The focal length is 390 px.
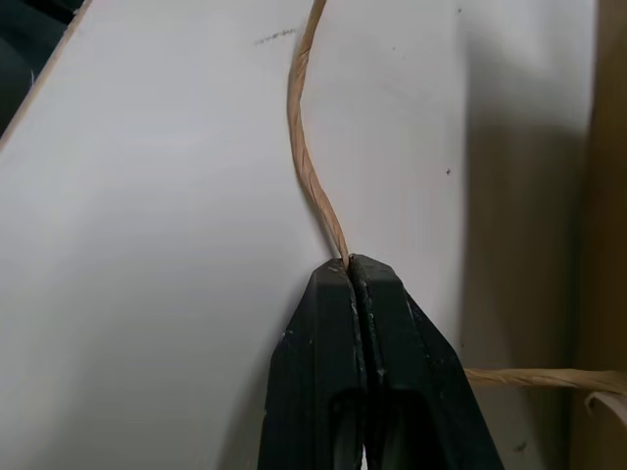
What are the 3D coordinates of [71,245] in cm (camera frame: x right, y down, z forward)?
(-5.4, 0.2, 8.7)

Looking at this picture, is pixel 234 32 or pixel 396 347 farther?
pixel 234 32

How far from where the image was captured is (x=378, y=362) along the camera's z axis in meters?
0.062

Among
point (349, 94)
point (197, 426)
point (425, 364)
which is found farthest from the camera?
point (349, 94)

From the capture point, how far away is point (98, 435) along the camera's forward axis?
0.264 ft

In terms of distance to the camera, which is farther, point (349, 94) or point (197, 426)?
point (349, 94)

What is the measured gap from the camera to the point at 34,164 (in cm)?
8.7

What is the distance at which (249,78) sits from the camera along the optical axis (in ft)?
0.364

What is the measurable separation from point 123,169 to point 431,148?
9.6 cm

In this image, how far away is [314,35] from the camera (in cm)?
12.3

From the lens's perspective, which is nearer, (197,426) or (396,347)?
(396,347)

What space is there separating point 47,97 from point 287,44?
6.7 centimetres

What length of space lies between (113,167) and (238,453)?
2.89 inches

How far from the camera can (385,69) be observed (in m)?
0.132

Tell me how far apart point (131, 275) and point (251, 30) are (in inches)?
3.08

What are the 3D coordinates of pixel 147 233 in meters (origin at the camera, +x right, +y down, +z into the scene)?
(-0.039, 0.000, 0.093)

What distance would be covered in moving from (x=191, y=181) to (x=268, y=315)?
40mm

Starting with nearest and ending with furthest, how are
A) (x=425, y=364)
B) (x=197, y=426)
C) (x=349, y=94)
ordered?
(x=425, y=364) → (x=197, y=426) → (x=349, y=94)

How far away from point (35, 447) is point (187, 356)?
0.033m

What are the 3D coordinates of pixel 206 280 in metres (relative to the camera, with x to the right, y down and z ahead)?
(-0.025, 0.011, 0.095)

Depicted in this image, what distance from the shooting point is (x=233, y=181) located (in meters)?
0.102

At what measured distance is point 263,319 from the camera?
98 millimetres

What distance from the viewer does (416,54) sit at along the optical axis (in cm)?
14.1
